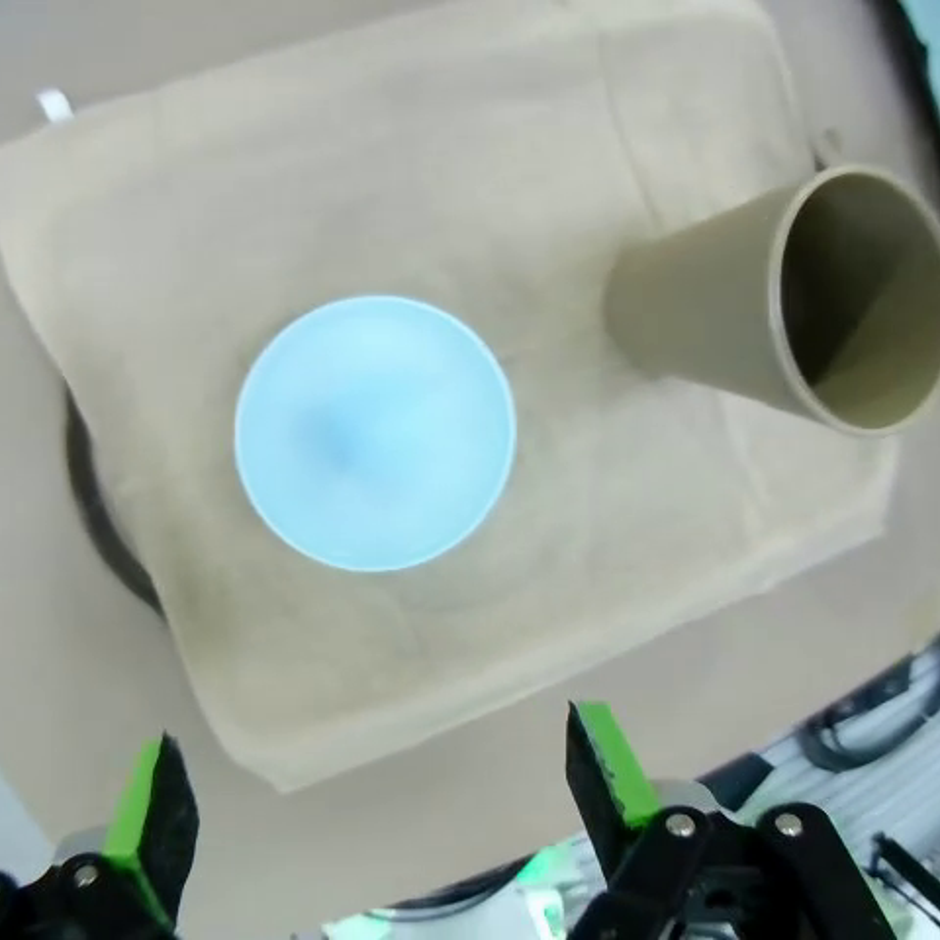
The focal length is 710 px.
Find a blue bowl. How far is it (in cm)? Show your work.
Position in the image: (375, 433)
Edges: (235, 433), (516, 433)
Span in pixels = 516 - 235 = 281 px
Actual span ≈ 11.6 cm
Depth = focal length · actual span / span in pixels = 710 · 11.6 / 281 = 29.3 cm
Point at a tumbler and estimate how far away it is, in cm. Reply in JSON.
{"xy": [807, 302], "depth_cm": 26.7}
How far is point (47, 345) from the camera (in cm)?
29.2
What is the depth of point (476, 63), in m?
0.30
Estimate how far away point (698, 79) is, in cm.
31.3
